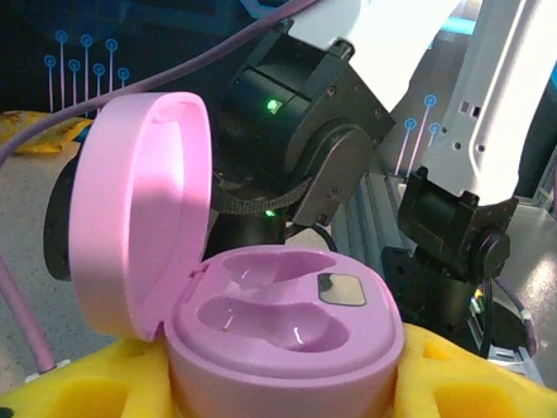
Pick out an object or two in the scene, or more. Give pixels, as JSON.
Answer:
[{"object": "open purple case", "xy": [278, 346]}]

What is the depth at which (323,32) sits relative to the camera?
0.244 m

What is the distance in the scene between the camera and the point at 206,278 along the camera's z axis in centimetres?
9.5

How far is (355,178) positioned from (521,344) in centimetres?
32.4

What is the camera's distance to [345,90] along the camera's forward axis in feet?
0.769

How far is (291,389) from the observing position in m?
0.068

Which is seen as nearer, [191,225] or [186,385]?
[186,385]

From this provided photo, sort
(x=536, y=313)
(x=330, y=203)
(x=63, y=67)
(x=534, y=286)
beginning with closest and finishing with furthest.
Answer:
(x=330, y=203) < (x=536, y=313) < (x=534, y=286) < (x=63, y=67)

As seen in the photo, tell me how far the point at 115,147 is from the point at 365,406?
0.172ft

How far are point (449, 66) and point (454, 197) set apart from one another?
34.6 centimetres

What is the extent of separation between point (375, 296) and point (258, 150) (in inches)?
6.46

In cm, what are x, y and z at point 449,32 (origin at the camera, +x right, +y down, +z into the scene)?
(22.9, -23.8, 64.6)

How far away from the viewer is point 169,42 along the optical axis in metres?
0.678

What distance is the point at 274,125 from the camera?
23.7 centimetres

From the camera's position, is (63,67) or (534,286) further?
(63,67)

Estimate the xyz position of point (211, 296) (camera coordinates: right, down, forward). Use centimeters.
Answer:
(-1.2, 1.5, 8.8)

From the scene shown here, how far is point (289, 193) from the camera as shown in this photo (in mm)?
235

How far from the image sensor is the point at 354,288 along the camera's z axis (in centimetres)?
9.3
